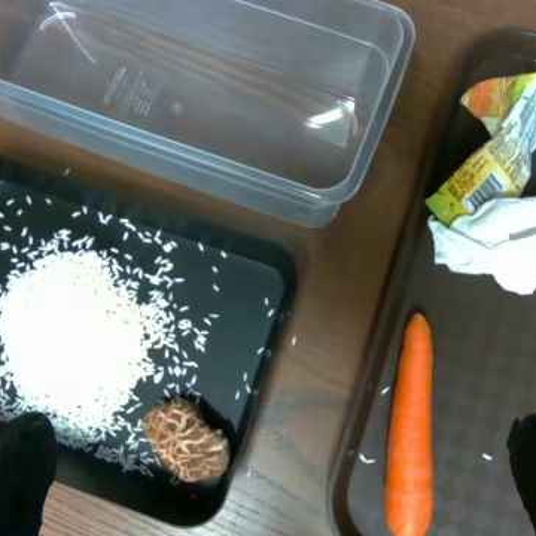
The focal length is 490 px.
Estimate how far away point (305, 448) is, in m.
0.332
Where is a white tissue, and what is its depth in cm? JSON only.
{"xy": [496, 243], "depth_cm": 32.7}
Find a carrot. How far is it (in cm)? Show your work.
Location: (410, 493)
Edges: (390, 425), (431, 425)
Apparent size = 431 - 390 = 41 px
Real size: about 2.6 cm
Depth = focal length * real size / apparent size = 490 * 2.6 / 41 = 31.1 cm
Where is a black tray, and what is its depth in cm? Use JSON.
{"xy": [182, 503], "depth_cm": 32.1}
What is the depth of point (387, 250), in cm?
35.8
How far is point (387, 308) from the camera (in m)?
0.346
